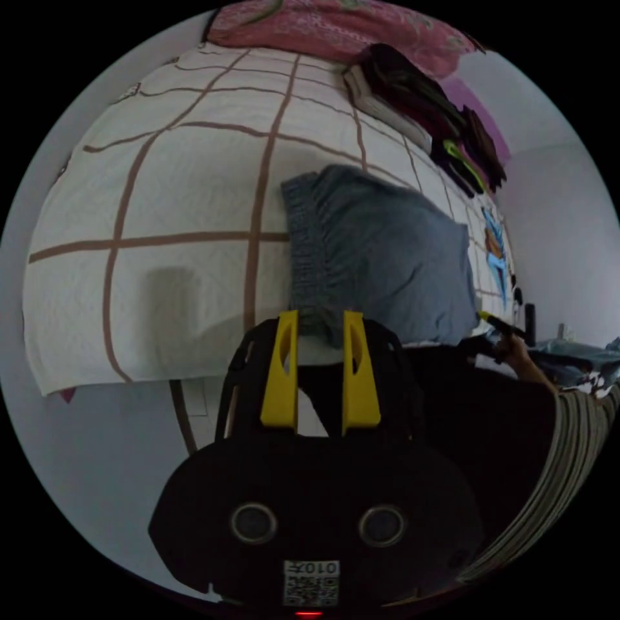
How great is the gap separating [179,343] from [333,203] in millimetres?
251

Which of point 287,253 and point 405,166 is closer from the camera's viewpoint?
point 287,253

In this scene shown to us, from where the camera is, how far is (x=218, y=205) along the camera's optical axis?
0.178 metres

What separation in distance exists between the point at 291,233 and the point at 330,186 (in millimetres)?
85

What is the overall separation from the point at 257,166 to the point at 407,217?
0.821 feet

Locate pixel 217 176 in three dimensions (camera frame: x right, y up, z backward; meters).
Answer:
(-0.121, 0.181, -0.172)

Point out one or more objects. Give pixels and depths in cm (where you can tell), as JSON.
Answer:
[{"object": "gray shorts", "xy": [382, 258]}, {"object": "pink pillow", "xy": [336, 26]}, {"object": "bed", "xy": [194, 194], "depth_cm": 16.3}]

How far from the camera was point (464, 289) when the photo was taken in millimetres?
383

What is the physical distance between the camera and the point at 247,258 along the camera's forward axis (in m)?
0.195

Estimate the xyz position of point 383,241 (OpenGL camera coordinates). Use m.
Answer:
(0.104, 0.110, -0.239)

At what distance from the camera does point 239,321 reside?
7.66 inches

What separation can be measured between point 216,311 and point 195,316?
2.4cm

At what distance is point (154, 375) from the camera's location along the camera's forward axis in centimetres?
16.7

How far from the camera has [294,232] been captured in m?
0.199

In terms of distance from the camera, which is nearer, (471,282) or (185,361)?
(185,361)

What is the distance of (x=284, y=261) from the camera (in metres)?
0.212

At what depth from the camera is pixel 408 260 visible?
10.35 inches

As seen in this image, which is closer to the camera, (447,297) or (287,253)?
(287,253)
